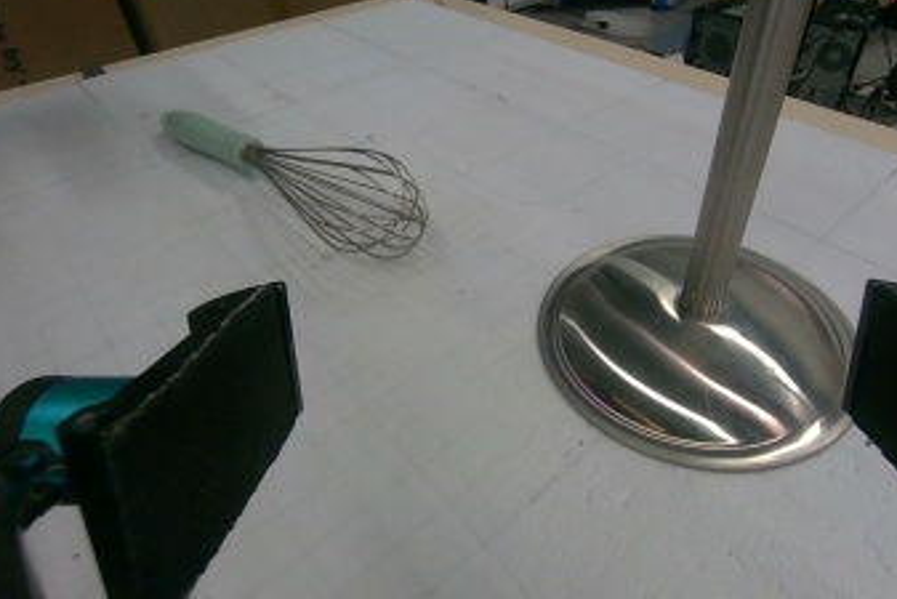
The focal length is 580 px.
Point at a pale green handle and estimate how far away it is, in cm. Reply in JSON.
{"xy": [195, 131], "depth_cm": 41.2}
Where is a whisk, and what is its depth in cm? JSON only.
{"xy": [350, 190], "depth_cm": 38.0}
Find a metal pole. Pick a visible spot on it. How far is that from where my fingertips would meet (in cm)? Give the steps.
Where the fingertips would meet: pixel (554, 312), depth ≈ 11.2 cm
Metal pole: pixel (781, 1), depth ≈ 17.7 cm
Forward = object depth - fingertip depth = 17.7 - 11.2 = 6.5 cm
Right of the fingertips ≈ 7.5 cm
Down from the fingertips ≈ -9.2 cm
Distance = sqrt(forward^2 + right^2 + down^2) = sqrt(6.5^2 + 7.5^2 + (-9.2)^2) = 13.5 cm
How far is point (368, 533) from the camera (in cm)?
20.3
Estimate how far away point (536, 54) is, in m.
0.560
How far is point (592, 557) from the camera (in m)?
0.194
